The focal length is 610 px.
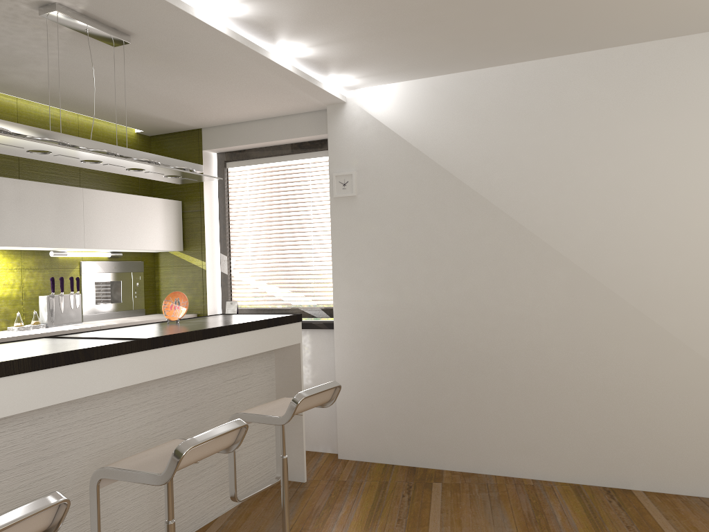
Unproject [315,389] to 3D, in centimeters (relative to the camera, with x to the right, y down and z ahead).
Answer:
(-19, 59, 295)

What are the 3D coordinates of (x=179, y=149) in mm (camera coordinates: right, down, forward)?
(-1521, -1015, 5344)

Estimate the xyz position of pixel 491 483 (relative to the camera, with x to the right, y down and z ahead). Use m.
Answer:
(0.89, 1.42, 4.00)

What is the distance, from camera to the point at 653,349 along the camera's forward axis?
12.3ft

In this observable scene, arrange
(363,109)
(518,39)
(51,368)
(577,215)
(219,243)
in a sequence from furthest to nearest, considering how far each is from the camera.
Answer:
(219,243), (363,109), (577,215), (518,39), (51,368)

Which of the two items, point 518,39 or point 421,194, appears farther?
point 421,194

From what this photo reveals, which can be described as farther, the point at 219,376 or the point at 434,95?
the point at 434,95

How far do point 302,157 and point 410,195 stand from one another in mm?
1144

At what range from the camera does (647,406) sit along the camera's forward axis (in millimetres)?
3768

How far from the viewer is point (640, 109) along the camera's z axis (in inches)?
148

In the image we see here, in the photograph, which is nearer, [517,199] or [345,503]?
[345,503]

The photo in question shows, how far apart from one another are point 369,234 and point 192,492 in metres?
2.11

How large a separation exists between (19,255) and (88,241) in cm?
45

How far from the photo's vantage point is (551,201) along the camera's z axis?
3986mm

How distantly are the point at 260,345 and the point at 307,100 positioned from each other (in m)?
1.88

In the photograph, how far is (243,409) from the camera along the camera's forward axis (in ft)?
12.7

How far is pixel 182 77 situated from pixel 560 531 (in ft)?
11.3

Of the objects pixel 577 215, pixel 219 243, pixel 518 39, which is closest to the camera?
pixel 518 39

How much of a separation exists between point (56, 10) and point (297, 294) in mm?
2860

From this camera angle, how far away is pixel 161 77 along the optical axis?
3855mm

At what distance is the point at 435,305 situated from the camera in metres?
4.31

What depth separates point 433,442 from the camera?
4322 mm

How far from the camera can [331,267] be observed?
16.3 ft
